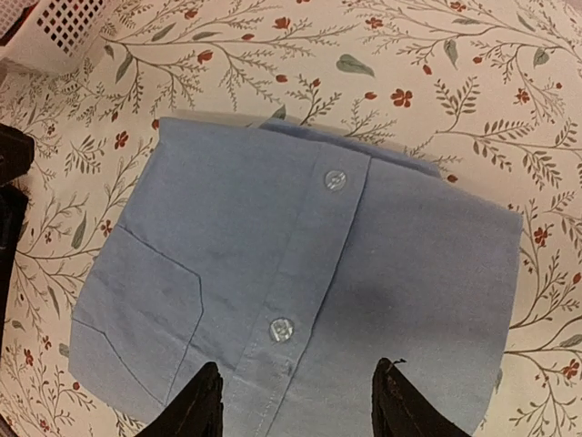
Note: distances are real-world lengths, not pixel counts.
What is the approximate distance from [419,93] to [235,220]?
160 mm

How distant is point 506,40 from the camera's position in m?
0.201

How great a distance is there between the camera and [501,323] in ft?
0.495

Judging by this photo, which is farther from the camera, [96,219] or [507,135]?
[96,219]

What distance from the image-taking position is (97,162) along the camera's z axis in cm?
24.2

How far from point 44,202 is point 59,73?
0.509ft

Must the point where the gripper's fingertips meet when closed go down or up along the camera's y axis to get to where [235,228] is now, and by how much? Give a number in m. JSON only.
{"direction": "up", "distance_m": 0.046}

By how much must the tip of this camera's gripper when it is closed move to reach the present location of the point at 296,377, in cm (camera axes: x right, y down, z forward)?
(0.1, 3.0, 5.1)

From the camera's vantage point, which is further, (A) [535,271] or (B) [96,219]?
(B) [96,219]

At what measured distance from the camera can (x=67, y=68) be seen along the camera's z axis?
0.880 feet

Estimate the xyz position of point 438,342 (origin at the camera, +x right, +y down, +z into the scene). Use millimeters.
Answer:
(82, 71, 152)

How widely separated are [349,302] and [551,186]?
176mm

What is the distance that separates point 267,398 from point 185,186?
0.451ft

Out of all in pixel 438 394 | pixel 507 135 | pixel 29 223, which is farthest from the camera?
pixel 29 223

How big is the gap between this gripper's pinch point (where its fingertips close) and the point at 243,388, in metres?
0.070

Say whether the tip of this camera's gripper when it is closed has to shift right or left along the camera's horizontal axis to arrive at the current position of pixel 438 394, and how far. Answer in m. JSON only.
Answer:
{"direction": "right", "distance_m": 0.083}

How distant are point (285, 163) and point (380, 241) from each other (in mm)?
69

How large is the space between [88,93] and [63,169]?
8.8 centimetres

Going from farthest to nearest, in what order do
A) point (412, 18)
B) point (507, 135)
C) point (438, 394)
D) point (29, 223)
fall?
point (29, 223)
point (412, 18)
point (507, 135)
point (438, 394)

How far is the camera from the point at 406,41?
21.5 centimetres

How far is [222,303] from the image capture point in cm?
16.4

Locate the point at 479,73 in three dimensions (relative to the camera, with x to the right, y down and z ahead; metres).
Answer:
(0.150, -0.115, 0.199)

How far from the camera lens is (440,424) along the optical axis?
54mm

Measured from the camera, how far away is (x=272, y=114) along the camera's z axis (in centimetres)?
21.9

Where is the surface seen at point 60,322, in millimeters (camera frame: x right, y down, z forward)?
(-213, 97, 218)

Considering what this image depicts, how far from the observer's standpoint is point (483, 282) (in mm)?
157

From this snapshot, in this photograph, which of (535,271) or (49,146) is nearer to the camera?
(535,271)
